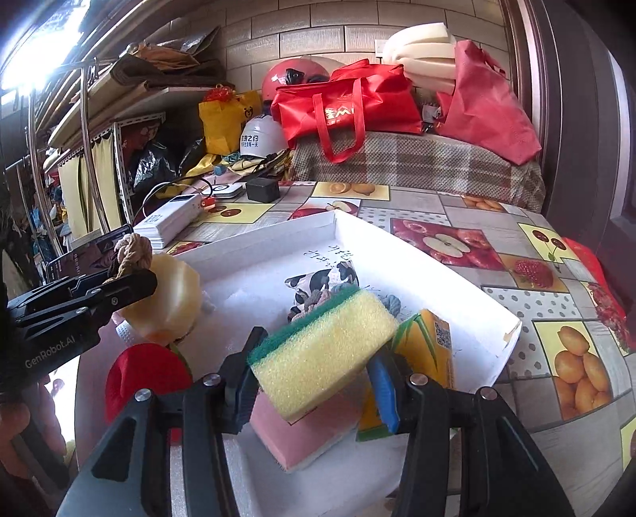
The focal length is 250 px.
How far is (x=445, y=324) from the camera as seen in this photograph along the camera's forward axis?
13.1cm

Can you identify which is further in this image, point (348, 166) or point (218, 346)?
point (348, 166)

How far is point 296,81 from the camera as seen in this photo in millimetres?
597

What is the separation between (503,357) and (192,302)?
22.5 cm

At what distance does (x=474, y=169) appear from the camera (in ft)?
1.58

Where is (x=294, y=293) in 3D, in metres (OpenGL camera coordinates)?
(-0.019, -0.022, -0.229)

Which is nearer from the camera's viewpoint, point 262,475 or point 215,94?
point 262,475

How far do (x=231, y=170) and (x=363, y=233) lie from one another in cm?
67.2

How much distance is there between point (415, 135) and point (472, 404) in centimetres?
66.6

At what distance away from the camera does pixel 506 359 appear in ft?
0.37

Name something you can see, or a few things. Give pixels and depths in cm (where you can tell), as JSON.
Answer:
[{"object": "cow-print cloth", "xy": [318, 280]}, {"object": "yellow carton", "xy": [430, 344], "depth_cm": 11.4}, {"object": "yellow sponge", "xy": [324, 351], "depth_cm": 8.8}]

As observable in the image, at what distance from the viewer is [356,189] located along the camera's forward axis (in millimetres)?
484

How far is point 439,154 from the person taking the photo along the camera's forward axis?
0.51 m

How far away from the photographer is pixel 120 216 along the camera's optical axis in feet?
2.65

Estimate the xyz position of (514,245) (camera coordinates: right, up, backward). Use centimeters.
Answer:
(31.5, 3.8, -29.2)

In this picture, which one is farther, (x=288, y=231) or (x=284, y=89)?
(x=284, y=89)

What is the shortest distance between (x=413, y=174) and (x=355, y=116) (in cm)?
21.0

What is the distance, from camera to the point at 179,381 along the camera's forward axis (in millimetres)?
107
